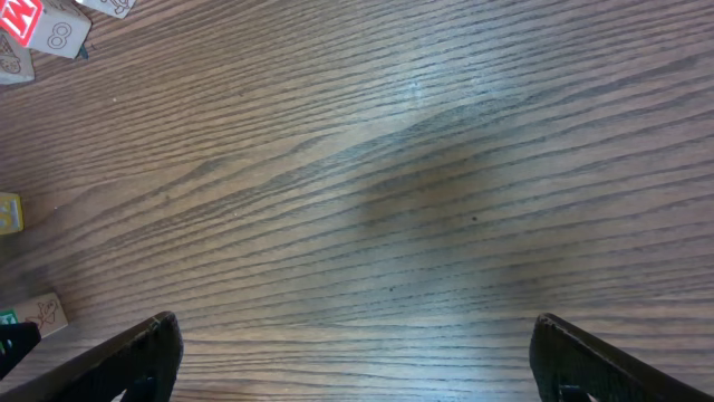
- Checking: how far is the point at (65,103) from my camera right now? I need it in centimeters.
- Approximately 25.7 centimeters.
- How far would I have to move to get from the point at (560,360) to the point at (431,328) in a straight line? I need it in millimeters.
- I'd say 147 millimeters.
